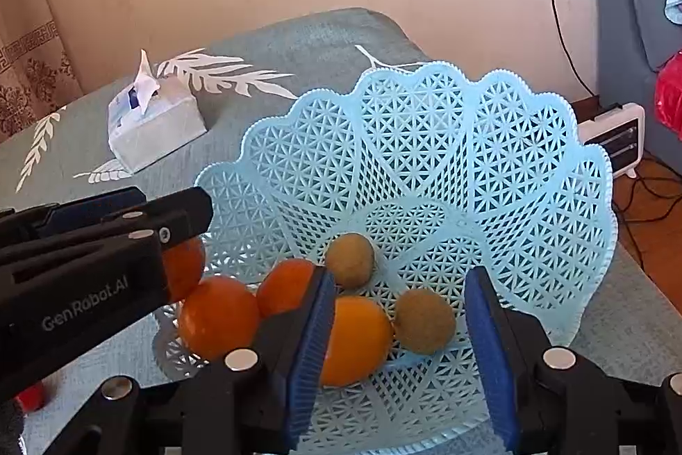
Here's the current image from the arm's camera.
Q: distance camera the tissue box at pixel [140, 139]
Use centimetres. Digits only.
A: 34.7
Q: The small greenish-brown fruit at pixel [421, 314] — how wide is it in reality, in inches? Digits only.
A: 1.0
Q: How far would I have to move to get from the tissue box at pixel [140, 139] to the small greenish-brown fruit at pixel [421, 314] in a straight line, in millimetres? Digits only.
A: 319
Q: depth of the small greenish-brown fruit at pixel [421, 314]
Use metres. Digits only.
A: 0.166
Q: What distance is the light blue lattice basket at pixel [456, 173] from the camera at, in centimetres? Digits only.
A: 24.1
